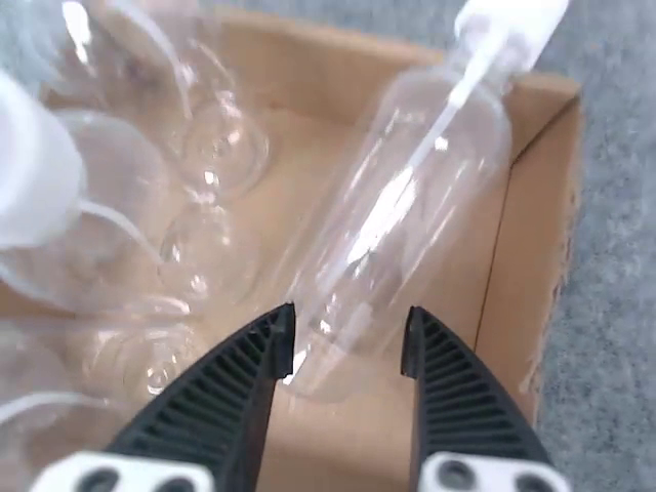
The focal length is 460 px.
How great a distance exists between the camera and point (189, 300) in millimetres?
179

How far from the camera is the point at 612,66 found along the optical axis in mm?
196

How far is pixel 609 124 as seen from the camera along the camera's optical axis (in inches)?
7.53

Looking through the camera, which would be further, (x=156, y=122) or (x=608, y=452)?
(x=156, y=122)

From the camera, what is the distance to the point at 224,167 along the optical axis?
194mm

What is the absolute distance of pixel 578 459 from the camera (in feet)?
0.542

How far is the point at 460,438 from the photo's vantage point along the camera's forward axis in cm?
8.7

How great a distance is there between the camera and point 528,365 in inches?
5.16

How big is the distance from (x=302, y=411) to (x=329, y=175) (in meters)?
0.092

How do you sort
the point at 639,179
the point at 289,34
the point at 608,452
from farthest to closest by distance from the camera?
the point at 639,179, the point at 608,452, the point at 289,34

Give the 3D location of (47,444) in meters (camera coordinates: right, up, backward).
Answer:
(-0.104, -0.071, -0.164)

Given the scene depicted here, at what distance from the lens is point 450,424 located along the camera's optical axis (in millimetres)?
90

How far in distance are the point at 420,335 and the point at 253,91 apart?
0.120 m

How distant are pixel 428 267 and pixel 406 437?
0.064 metres

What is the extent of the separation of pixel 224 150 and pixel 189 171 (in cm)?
1.8

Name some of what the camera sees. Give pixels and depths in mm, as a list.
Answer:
- box (534,257): 144 mm

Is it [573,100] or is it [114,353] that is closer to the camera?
[573,100]

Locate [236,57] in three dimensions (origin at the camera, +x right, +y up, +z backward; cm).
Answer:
(-3.6, 6.6, -16.3)
